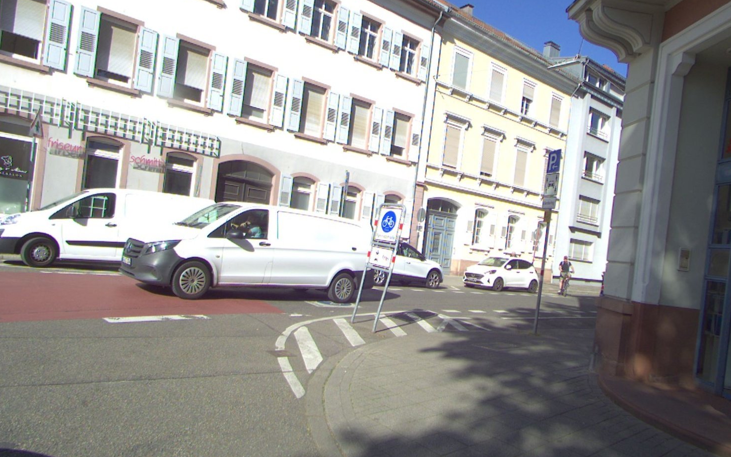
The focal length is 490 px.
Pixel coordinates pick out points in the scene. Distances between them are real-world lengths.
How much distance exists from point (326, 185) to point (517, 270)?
895 centimetres

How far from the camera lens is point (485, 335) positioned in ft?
28.2

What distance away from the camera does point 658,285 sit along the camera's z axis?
17.1ft

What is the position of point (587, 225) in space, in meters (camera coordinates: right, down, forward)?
(14.66, -0.20, 31.82)

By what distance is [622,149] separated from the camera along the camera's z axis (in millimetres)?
5913

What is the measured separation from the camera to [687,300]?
529 cm

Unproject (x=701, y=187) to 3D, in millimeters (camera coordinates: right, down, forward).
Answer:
(3696, -433, 5281)

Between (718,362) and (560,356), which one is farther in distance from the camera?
(560,356)

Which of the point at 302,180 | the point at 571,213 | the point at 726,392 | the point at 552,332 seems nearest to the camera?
the point at 726,392

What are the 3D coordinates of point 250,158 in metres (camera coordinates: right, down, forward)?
(-4.30, -2.52, 18.65)

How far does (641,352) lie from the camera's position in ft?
17.1

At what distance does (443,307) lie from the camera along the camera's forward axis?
1293cm

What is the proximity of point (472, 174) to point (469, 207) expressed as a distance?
1681mm

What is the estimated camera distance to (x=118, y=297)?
8107mm

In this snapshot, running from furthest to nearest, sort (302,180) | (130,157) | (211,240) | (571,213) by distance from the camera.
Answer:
(571,213)
(302,180)
(130,157)
(211,240)

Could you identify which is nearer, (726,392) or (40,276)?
(726,392)

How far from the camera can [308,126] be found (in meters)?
20.2

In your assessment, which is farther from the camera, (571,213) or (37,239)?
(571,213)

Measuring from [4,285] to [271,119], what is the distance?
40.6ft

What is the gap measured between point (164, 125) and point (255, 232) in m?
8.98

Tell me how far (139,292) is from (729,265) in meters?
8.73

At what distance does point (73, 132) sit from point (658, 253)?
15995mm

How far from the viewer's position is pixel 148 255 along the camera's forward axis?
9100 mm
